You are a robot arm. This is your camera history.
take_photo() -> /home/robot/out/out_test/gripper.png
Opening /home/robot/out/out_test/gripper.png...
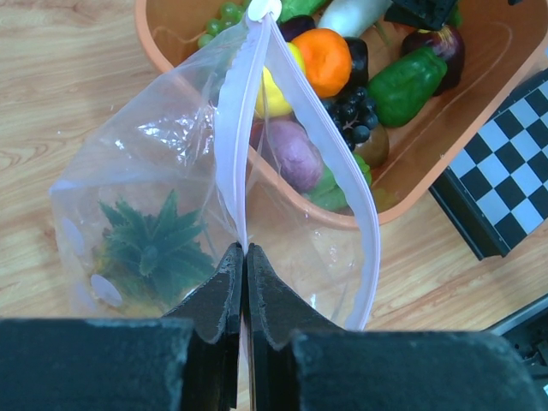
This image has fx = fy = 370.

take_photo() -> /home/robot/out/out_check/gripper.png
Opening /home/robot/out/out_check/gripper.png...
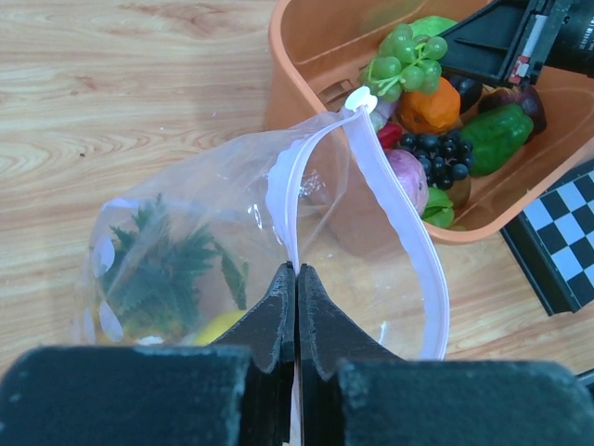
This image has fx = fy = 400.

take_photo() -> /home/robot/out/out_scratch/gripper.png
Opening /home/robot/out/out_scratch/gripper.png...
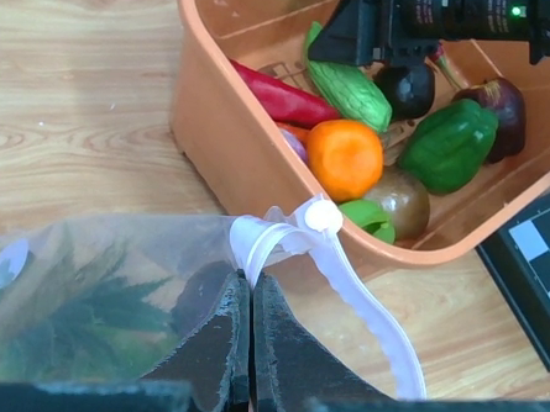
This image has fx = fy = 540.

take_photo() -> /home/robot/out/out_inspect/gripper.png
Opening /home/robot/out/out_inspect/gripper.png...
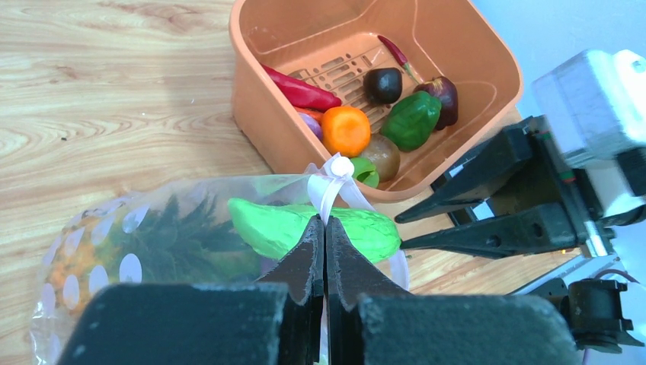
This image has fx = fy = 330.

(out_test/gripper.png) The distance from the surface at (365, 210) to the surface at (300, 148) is 6.2 in.
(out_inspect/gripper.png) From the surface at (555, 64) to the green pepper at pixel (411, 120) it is 18.7 in.
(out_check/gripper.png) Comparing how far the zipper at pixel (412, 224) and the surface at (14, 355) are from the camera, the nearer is the zipper at pixel (412, 224).
